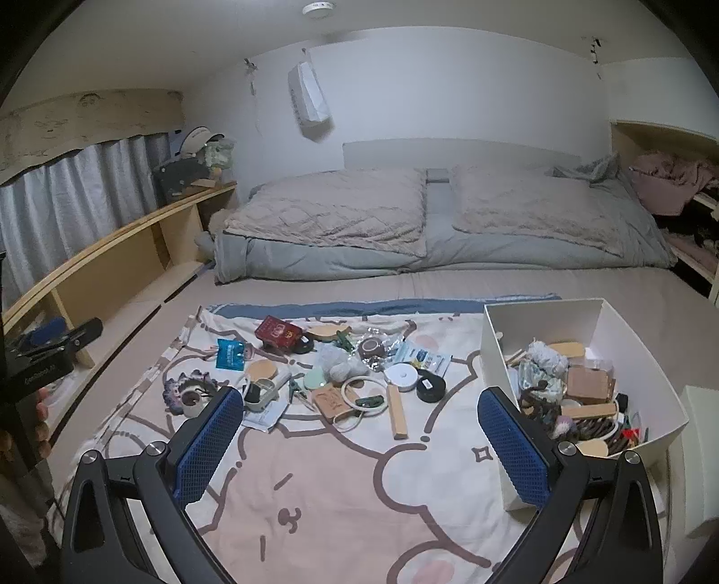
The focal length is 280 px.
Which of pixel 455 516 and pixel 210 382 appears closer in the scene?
pixel 455 516

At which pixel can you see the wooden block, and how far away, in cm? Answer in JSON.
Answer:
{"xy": [397, 411], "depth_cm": 39.4}

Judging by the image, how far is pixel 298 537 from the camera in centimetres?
24.1

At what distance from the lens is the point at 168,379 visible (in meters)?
0.475

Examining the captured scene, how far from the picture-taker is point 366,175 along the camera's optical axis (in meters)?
1.004

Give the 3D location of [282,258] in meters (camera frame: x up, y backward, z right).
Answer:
(0.162, -0.864, -0.256)

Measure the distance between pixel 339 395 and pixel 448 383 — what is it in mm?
184

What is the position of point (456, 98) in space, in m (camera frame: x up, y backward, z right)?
(0.910, -0.891, 0.410)

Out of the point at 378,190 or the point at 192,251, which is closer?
the point at 378,190

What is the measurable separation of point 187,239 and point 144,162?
0.479 meters

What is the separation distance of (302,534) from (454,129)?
1364 millimetres

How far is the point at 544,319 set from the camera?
16.78 inches

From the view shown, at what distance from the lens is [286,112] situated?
0.997m

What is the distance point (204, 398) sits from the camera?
1.496ft

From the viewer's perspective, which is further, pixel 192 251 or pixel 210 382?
pixel 192 251

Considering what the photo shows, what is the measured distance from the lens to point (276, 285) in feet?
2.845

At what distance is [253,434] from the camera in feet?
1.284

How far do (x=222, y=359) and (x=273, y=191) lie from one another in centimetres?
71.7
